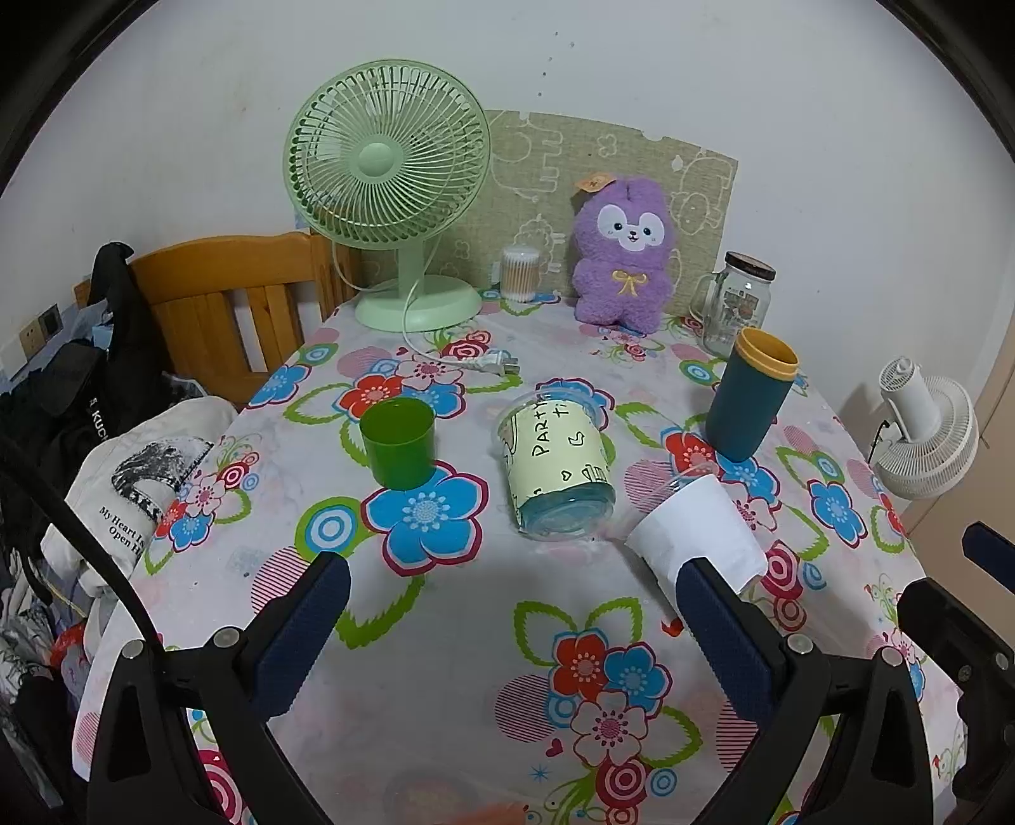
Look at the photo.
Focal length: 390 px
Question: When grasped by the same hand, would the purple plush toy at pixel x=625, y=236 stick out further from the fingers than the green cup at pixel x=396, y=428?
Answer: yes

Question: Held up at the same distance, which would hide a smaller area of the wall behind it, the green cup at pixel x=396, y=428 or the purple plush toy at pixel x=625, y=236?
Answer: the green cup

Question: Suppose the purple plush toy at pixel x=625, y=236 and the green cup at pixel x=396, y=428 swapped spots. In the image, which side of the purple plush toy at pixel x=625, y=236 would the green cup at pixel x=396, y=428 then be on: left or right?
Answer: right

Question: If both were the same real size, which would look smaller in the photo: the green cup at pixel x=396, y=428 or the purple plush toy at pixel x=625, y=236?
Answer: the purple plush toy

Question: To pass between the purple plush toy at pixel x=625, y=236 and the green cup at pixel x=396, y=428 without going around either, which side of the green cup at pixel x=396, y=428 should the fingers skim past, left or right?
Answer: right

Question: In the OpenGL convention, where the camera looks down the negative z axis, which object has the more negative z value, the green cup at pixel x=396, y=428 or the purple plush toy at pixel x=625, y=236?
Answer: the purple plush toy

